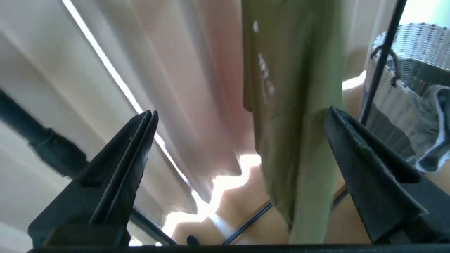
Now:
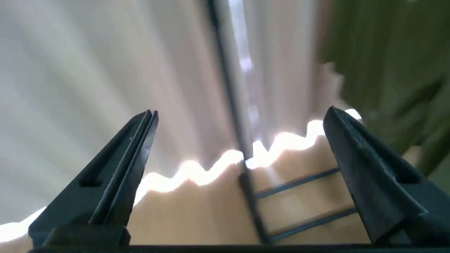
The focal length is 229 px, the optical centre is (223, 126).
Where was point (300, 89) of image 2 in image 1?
[214, 147]
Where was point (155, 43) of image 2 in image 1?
[37, 169]
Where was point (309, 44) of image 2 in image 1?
[207, 112]
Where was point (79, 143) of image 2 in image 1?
out of view
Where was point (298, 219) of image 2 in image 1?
out of view
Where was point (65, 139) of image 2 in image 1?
out of view
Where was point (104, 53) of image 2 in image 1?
out of view
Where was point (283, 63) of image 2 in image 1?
[189, 134]
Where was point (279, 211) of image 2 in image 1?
out of view
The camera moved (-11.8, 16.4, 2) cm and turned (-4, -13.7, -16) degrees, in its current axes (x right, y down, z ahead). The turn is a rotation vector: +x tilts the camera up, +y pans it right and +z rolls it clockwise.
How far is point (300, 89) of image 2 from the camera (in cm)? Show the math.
Match in image 1: (214, 147)
Lens distortion: small
Without the rotation = (214, 147) rotated by (4, 13.7, 16) degrees = (265, 136)
Shift in y = 136 − 89 = 47 px
Pixels from centre = 136 − 126 = 10 px
Depth = (focal length × move down − pixels from centre × move ahead) / shift = (229 × 16.4 − 10 × 2) / 47 = (3755.6 − 20) / 47 = 3735.6 / 47 = 79.5 cm
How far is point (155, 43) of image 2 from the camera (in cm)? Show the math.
Match in image 1: (37, 169)
Lens distortion: small
Without the rotation = (37, 169) rotated by (4, 13.7, 16) degrees = (113, 110)
Shift in y = 110 − 43 = 67 px
Pixels from centre = 110 − 126 = -16 px
Depth = (focal length × move down − pixels from centre × move ahead) / shift = (229 × 16.4 − (-16) × 2) / 67 = (3755.6 − (-32)) / 67 = 3787.6 / 67 = 56.5 cm
